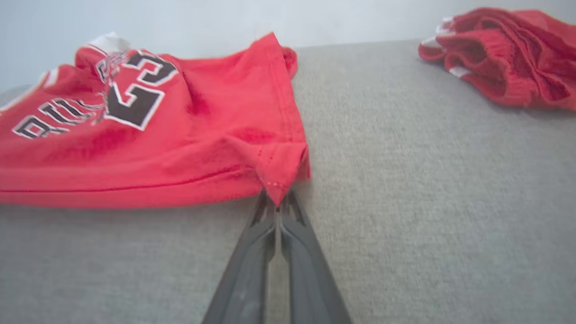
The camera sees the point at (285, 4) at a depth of 520 mm.
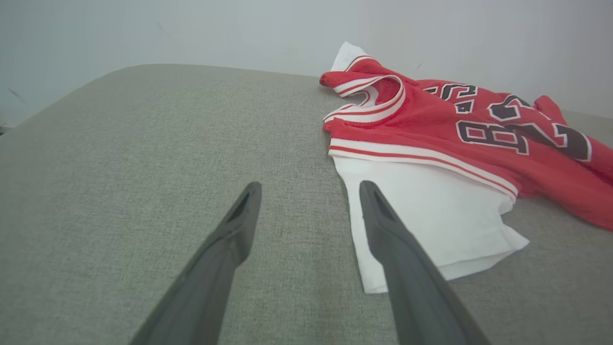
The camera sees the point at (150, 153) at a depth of 214 mm.
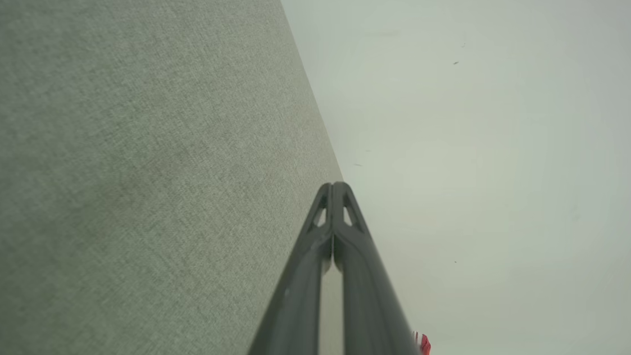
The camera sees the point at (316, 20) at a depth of 520 mm.
